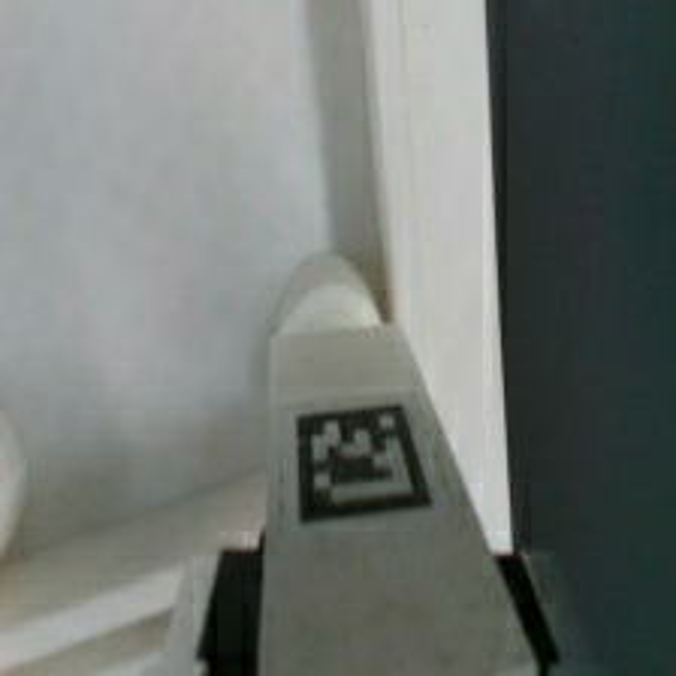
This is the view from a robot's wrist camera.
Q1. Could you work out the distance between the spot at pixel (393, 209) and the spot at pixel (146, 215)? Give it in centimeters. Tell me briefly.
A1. Best guess: 7.5 cm.

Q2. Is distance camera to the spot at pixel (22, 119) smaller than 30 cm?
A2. Yes

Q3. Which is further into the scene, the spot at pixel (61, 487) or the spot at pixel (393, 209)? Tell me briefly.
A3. The spot at pixel (61, 487), by depth.

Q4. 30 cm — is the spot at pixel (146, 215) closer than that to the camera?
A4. Yes

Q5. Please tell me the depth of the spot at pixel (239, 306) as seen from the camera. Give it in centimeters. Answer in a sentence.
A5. The camera is 15.0 cm from the spot at pixel (239, 306).

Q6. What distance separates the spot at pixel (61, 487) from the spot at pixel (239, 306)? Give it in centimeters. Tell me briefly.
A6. About 6.7 cm apart.

